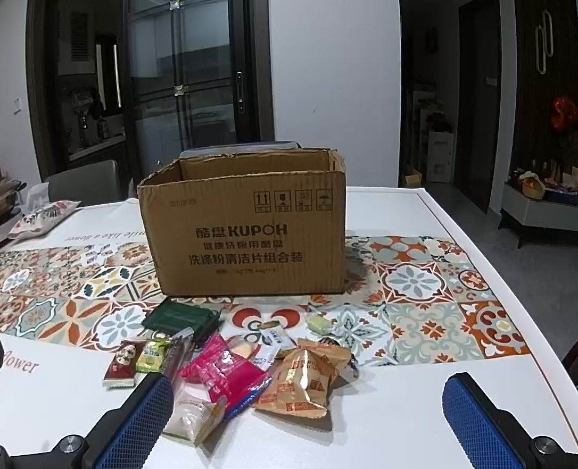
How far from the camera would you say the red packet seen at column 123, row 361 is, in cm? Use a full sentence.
Seen from the camera, the red packet seen at column 123, row 361 lies at a depth of 27.5 centimetres.

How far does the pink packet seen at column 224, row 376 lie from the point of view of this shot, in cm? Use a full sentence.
In this image, the depth of the pink packet seen at column 224, row 376 is roughly 25.0 centimetres.

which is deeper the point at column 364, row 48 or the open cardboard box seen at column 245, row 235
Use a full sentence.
In this photo, of the point at column 364, row 48 and the open cardboard box seen at column 245, row 235, the more distant one is the point at column 364, row 48.

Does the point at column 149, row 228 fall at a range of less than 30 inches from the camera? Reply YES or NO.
YES

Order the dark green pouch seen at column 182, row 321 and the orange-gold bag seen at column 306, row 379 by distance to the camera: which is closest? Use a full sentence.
Depth-wise, of the dark green pouch seen at column 182, row 321 and the orange-gold bag seen at column 306, row 379, the nearer is the orange-gold bag.

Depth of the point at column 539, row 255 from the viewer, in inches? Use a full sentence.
The depth of the point at column 539, row 255 is 72.6 inches.

